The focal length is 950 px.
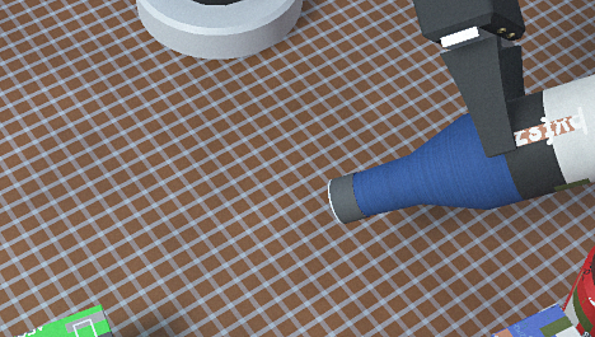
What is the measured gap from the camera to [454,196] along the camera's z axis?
0.556m

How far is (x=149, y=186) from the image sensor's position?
2.313 ft

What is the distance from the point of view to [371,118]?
2.444 ft

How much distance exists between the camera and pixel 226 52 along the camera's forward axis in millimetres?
771

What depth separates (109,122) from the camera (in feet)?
2.432

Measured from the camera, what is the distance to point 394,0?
0.825 metres

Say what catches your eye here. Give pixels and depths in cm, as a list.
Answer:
- bottle [551,141]: 52.2 cm

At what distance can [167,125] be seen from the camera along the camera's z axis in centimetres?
74.0

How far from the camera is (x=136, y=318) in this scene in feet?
2.097
